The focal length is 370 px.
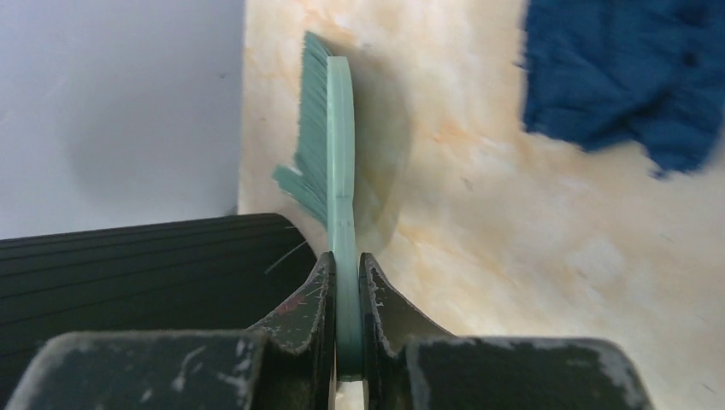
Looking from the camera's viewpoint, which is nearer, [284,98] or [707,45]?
[707,45]

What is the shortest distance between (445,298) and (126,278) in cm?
18.2

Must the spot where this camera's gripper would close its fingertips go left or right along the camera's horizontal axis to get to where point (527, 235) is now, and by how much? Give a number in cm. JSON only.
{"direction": "right", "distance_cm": 6.4}

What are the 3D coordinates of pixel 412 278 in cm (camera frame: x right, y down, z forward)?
(2.6, 3.7, 19.5)

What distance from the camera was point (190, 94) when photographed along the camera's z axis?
1.198 feet

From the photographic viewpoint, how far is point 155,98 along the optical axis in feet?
1.153

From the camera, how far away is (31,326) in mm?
179

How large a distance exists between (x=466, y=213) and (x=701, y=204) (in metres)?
0.076

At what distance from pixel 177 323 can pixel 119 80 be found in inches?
9.33

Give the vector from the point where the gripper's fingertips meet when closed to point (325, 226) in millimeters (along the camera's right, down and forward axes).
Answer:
(-22, -7, 103)

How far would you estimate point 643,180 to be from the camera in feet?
0.333

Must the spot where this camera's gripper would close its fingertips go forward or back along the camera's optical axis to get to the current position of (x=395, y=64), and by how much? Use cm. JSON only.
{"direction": "forward", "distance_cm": 2.1}

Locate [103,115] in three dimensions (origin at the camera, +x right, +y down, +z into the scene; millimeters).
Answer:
(-239, -85, 337)

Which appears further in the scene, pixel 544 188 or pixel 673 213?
pixel 544 188

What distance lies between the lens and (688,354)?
0.102 metres

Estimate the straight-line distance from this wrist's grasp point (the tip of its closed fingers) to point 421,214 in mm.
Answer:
47

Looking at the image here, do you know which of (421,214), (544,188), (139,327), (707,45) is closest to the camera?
(707,45)

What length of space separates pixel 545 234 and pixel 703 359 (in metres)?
0.052

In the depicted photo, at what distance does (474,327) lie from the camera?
167 millimetres

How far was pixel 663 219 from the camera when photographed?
0.327 feet

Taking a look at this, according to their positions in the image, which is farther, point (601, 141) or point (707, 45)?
point (601, 141)

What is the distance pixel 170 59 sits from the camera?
13.15 inches

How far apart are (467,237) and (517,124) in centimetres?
5.3

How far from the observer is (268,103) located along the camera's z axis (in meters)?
0.294

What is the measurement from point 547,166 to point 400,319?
7.7cm

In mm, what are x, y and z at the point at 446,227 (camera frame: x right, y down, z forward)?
(38, 9, 167)

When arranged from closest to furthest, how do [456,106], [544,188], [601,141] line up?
[601,141], [544,188], [456,106]
